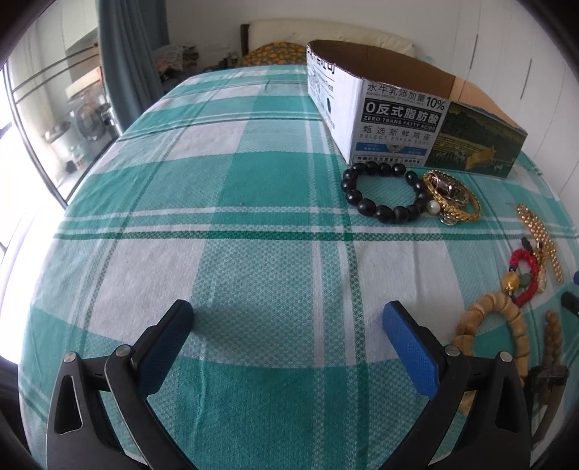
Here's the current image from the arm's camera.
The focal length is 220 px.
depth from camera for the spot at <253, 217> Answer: 0.149 m
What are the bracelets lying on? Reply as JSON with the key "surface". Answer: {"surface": "cloth-covered table"}
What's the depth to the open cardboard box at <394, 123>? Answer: 0.150 m
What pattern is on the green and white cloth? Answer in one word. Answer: Plaid
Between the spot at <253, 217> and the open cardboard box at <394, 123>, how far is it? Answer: 0.136 m
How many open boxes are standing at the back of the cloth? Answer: There is one open box.
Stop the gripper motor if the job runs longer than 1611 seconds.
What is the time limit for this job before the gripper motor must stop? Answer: 1611 seconds
